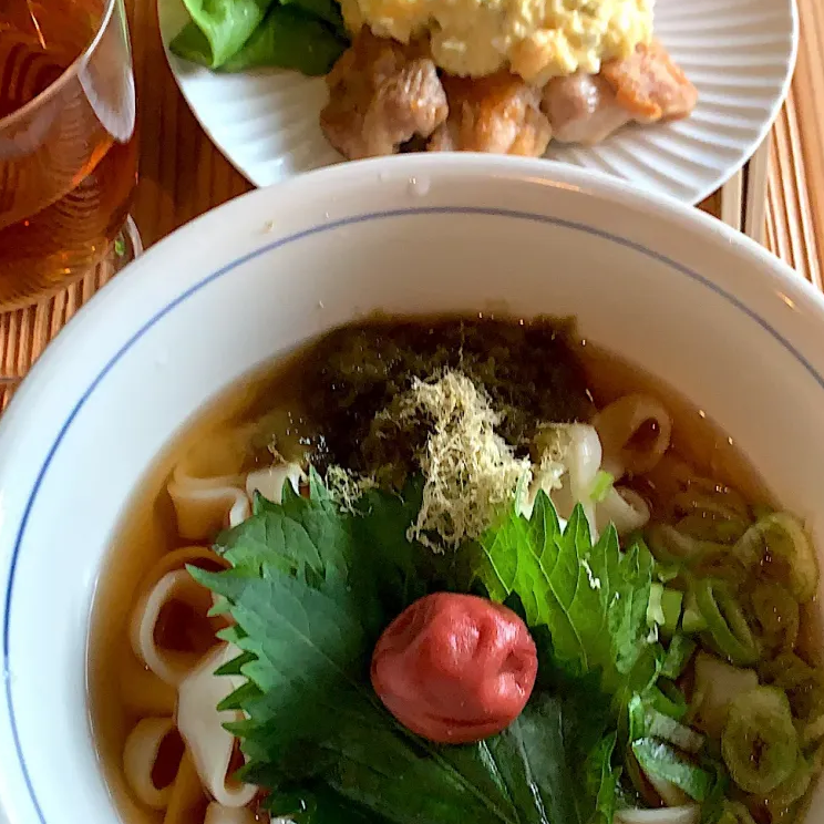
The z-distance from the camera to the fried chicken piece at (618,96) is 45.8 cm.
